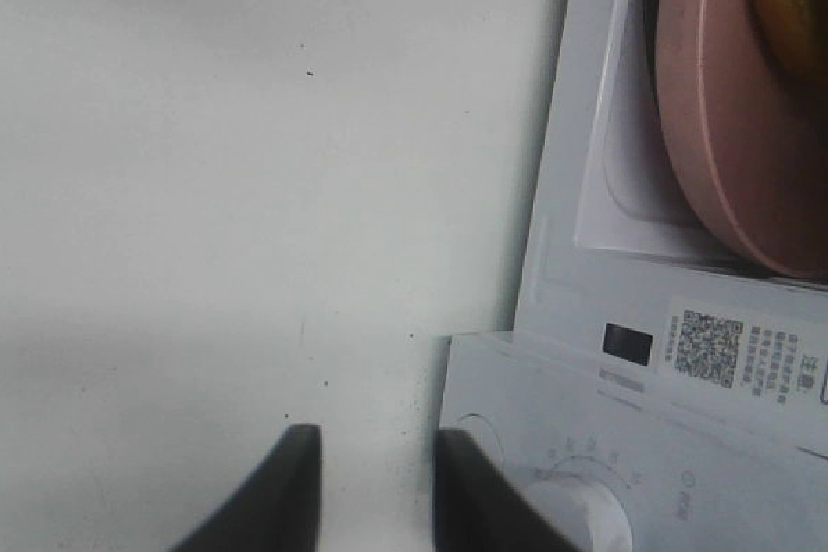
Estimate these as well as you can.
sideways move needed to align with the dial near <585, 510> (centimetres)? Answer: Looks like 6.4 cm right.
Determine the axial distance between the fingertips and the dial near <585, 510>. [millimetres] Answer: Still 76 mm.
